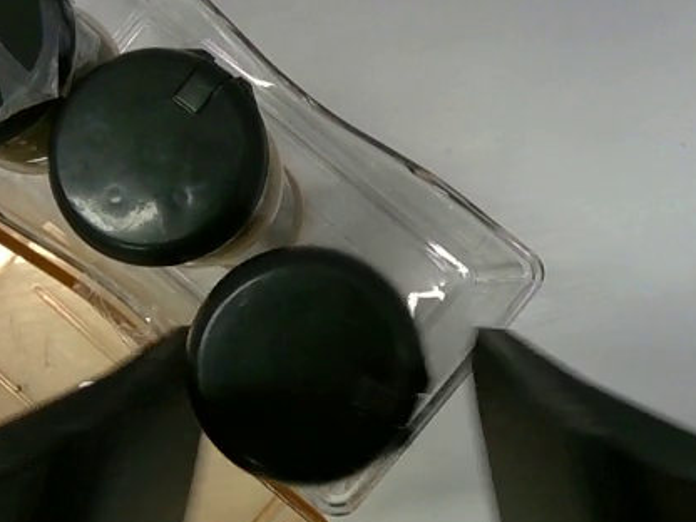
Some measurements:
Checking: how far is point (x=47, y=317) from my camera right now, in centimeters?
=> ~22.2 cm
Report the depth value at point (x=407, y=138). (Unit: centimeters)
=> ~22.4 cm
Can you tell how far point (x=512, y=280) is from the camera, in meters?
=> ~0.222 m
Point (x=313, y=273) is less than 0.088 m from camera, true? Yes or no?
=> No
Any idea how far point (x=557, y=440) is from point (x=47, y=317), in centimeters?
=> ~18.5 cm
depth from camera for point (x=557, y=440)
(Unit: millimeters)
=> ~91 mm
